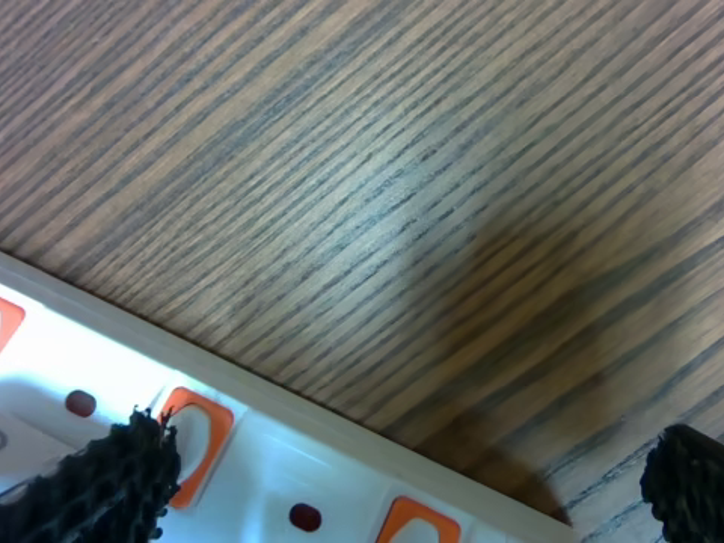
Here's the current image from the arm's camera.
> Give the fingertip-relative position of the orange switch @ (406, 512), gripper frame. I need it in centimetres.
0.3 to the left, then 1.6 down, then 0.1 back
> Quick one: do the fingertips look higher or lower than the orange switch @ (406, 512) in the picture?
higher
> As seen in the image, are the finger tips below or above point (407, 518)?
above
